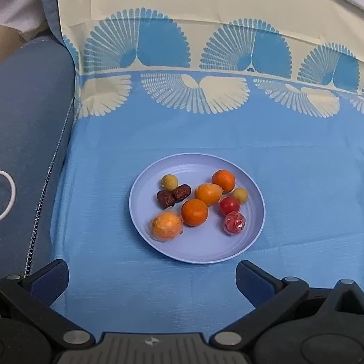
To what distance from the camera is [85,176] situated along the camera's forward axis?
1.344 feet

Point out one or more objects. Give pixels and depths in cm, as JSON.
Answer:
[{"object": "wrapped red fruit", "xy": [234, 223], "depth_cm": 34.5}, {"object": "red tomato", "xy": [230, 205], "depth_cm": 36.1}, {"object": "pale blue plate", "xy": [251, 231], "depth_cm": 35.4}, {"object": "cloth", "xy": [316, 183], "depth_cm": 43.5}]

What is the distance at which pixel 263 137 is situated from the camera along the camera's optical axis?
20.27 inches

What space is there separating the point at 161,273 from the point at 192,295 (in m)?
0.049

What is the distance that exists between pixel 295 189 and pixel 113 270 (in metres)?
0.327

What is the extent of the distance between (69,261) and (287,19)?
76.1 cm

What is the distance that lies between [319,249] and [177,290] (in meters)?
0.224

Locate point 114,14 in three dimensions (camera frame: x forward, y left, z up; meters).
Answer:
(0.502, 0.146, 0.401)

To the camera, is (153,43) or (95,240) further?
(153,43)

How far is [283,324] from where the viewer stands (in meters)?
0.062

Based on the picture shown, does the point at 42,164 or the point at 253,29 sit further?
the point at 253,29

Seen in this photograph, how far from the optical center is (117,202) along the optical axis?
0.384m

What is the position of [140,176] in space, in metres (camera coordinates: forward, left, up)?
(0.390, 0.063, 0.008)

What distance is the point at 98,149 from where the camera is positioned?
0.462m

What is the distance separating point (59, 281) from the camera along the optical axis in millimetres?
114

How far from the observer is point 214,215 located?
0.375m

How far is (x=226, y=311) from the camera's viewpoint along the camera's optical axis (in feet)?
0.934
